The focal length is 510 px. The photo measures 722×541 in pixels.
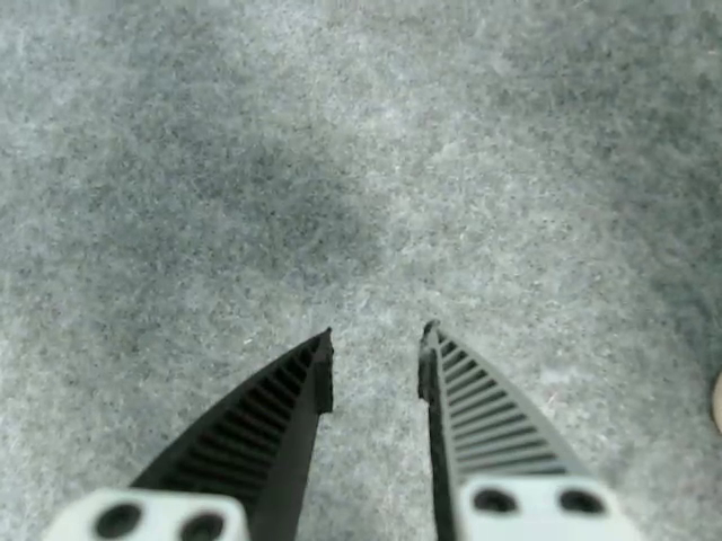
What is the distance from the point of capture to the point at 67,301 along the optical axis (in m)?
0.18

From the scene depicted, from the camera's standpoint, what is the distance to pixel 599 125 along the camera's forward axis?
0.16 m

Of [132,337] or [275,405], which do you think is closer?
[275,405]

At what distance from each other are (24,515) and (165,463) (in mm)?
138

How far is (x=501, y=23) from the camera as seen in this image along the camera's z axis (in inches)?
6.49

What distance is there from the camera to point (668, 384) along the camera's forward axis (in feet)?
0.51

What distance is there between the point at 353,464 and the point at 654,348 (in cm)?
10.0

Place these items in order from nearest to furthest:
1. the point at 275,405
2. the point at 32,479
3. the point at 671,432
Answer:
the point at 275,405 < the point at 671,432 < the point at 32,479

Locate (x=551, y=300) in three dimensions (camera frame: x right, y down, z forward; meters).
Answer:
(0.060, 0.010, 0.160)

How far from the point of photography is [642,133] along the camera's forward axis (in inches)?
6.26

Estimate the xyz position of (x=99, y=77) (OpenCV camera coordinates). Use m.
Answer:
(-0.092, -0.068, 0.179)

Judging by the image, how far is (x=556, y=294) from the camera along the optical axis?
0.525 feet

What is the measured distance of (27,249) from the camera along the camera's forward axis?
180 mm

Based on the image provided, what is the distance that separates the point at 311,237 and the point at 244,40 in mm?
72

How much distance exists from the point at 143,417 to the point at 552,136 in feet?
0.54

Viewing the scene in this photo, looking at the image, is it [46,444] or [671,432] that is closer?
[671,432]

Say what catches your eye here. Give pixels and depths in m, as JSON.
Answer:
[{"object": "table covering", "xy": [337, 148], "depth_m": 0.169}]

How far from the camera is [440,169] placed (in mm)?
165
